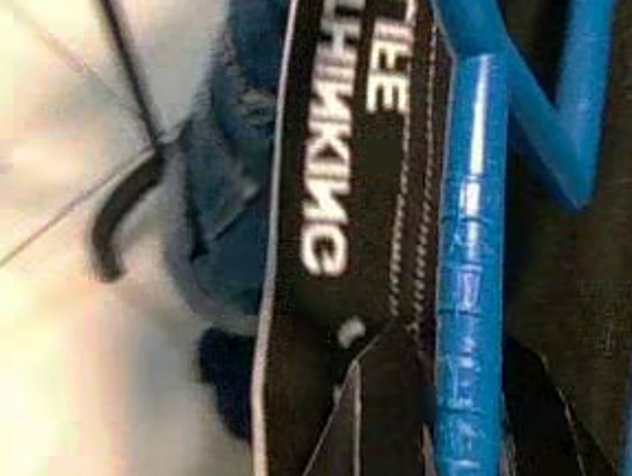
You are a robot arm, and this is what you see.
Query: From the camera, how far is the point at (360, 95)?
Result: 15.0 cm from the camera.
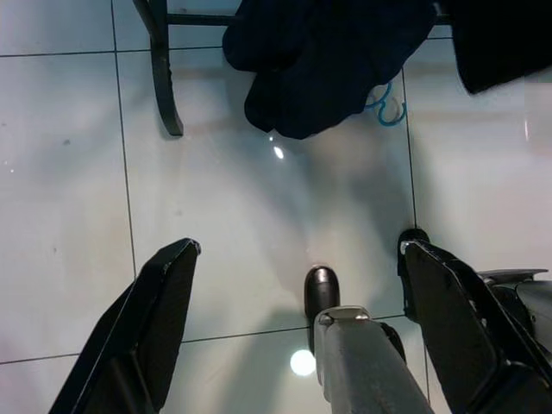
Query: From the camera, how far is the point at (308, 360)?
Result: 64.4 cm from the camera.
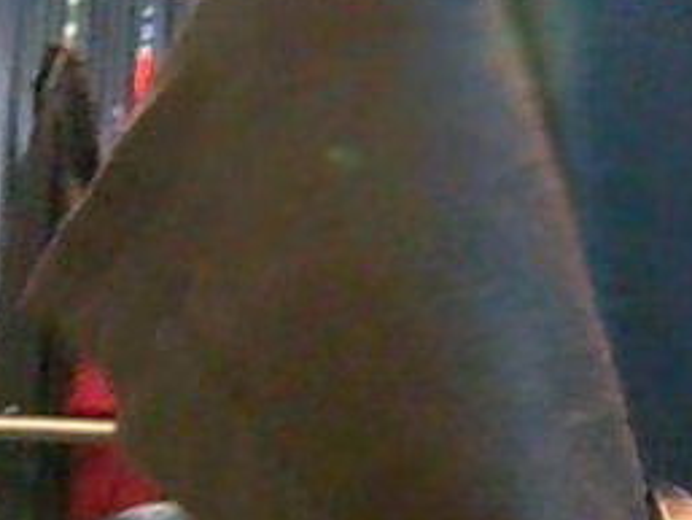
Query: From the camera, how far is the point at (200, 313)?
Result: 11.2 cm from the camera.
